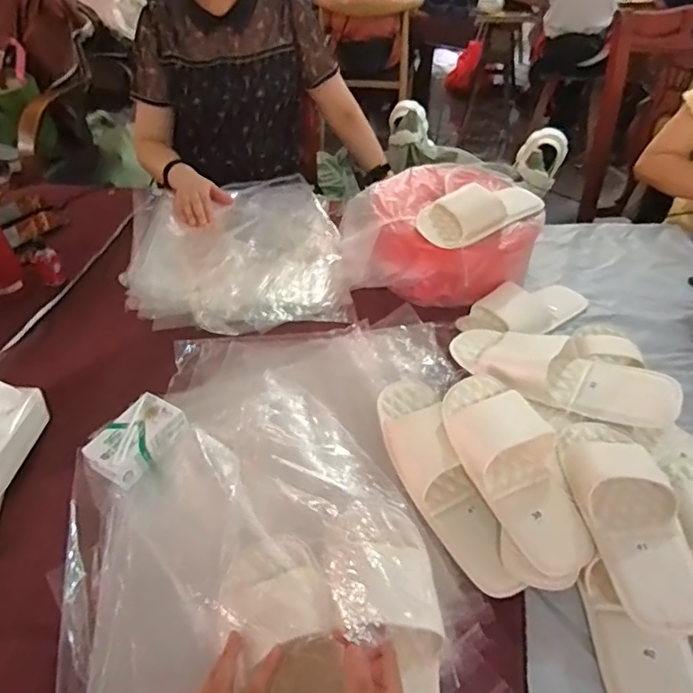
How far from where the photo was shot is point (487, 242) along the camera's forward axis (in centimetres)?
83.0

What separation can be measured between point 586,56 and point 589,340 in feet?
5.591

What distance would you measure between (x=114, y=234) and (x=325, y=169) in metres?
1.355

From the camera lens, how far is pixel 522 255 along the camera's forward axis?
85.5 centimetres

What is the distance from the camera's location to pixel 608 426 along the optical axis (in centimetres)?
61.8

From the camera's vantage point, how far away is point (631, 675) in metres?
0.492

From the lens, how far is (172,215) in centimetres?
104.1

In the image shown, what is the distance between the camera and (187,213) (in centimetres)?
106.8

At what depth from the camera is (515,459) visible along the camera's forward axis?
1.968ft

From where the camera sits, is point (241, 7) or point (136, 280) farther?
point (241, 7)

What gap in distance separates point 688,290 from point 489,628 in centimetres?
65.2

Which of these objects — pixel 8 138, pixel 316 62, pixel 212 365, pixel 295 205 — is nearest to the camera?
pixel 212 365

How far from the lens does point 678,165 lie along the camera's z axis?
104.8cm

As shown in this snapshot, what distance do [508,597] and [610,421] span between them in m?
0.230

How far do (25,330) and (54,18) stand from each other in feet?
4.100

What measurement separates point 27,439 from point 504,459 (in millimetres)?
562

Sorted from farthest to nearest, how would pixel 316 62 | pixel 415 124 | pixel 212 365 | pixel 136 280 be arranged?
1. pixel 415 124
2. pixel 316 62
3. pixel 136 280
4. pixel 212 365

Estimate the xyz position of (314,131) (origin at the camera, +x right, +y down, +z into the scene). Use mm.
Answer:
(-79, -524, 1330)

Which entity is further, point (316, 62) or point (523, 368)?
point (316, 62)

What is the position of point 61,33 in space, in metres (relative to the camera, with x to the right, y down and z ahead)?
(-0.837, -0.917, 1.598)

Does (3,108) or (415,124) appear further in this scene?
(3,108)

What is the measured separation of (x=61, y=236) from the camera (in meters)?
1.018

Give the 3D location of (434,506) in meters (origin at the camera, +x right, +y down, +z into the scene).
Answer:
(0.098, 0.179, 0.613)
